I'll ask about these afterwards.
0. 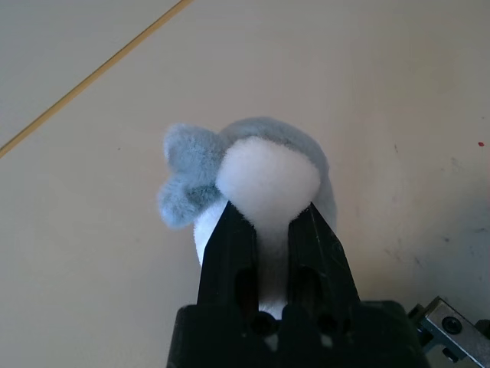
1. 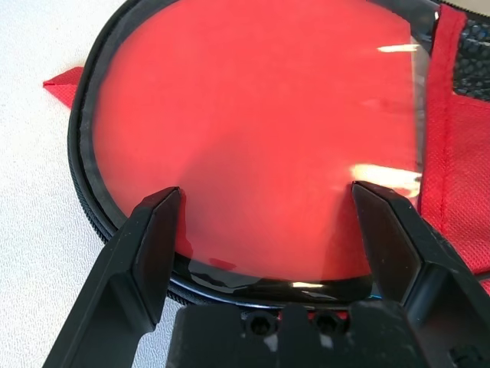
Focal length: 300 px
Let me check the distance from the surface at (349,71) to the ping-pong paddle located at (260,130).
approx. 5.6 centimetres
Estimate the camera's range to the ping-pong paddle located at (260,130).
approx. 13.8 centimetres
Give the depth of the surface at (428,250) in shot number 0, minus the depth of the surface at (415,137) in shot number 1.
7.2 centimetres
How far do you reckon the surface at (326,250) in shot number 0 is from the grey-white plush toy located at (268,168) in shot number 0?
approx. 3.2 centimetres
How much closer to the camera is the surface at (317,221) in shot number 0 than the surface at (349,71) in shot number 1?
5.2 centimetres
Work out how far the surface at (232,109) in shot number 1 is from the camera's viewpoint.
approx. 14.2 centimetres
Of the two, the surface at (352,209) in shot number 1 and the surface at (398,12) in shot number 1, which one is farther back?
the surface at (398,12) in shot number 1
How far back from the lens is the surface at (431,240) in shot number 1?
approx. 8.0 centimetres
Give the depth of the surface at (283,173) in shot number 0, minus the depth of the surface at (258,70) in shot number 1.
-4.9 centimetres
